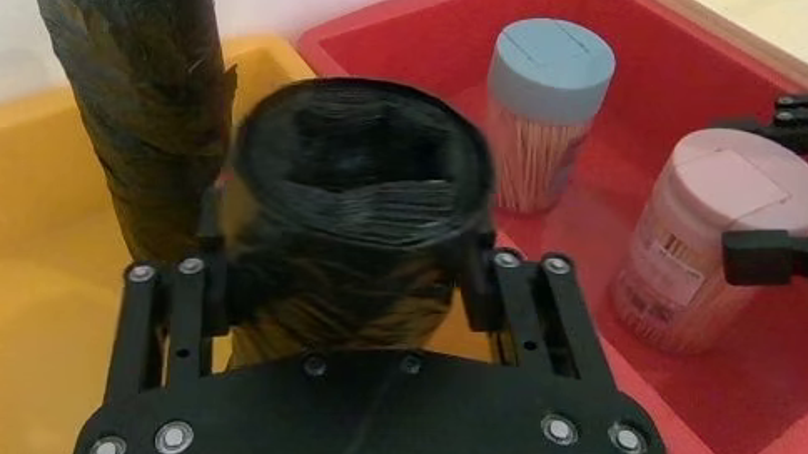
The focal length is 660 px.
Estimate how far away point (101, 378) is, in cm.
26.1
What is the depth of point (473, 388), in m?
0.11
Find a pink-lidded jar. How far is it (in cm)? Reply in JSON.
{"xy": [725, 179], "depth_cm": 22.7}
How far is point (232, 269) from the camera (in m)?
0.14
